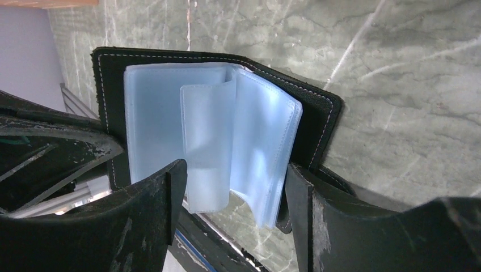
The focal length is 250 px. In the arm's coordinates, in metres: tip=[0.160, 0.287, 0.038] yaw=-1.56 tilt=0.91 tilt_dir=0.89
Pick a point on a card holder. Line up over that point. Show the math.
Card holder: pixel (224, 123)
Spot straight below the gripper: (254, 157)
Error right in the picture: about -0.010 m
Error up in the picture: about 0.025 m
Picture right, in the arm's axes = (cos(yaw), sin(yaw)) = (cos(-1.56), sin(-1.56)) = (0.011, -1.000)
Picture up, in the arm's axes = (-sin(yaw), cos(yaw)) = (1.000, 0.011)
Move = error right * picture right + error up * picture up = -0.010 * (0.011, -1.000) + 0.025 * (1.000, 0.011) = (0.025, 0.010) m
Goal = tip + move = (0.160, 0.287) + (0.025, 0.010) = (0.185, 0.297) m
Distance to move = sqrt(0.025^2 + 0.010^2) = 0.027 m
Lined up before moving (within 0.02 m)? 0.027 >= 0.02, so no
